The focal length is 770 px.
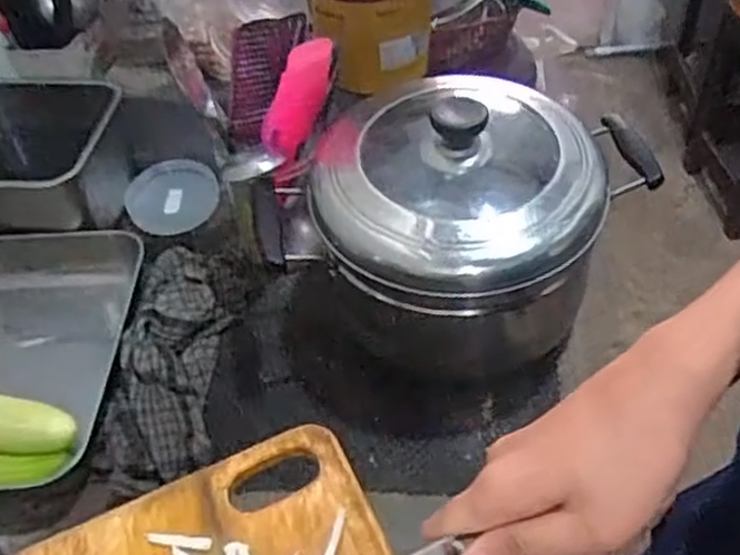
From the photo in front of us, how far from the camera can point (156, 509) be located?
434 millimetres

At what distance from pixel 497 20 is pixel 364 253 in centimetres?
41.3

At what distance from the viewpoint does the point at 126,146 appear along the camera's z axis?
2.839ft

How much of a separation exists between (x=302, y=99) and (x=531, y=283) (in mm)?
243

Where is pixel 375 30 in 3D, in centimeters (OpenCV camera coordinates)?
(0.5, -22.2, 68.3)

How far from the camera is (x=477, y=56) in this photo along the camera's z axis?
872 mm

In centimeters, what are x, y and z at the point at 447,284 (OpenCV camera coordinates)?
(5.4, 0.5, 53.2)

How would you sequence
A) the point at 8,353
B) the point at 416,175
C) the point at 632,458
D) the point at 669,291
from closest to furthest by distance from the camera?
the point at 632,458
the point at 416,175
the point at 8,353
the point at 669,291

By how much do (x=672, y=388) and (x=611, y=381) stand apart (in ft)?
0.09

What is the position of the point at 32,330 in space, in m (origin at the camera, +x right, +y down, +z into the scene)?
(-0.322, 0.049, 0.798)

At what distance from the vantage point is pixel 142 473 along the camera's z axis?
0.61 meters

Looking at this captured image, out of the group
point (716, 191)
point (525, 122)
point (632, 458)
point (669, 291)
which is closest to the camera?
point (632, 458)

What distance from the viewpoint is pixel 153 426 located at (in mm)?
635

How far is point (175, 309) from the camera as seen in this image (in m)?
0.69

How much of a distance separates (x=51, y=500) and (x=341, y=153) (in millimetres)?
342

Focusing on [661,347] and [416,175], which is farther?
[416,175]

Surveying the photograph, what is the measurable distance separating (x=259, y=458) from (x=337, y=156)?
26.4cm

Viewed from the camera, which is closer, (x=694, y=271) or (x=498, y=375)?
(x=498, y=375)

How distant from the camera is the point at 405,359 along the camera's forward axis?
0.63 metres

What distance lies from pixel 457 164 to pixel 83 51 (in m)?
0.45

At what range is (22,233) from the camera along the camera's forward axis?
0.75 m

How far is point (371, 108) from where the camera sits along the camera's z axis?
63.4 centimetres

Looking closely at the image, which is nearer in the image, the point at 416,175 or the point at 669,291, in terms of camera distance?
the point at 416,175
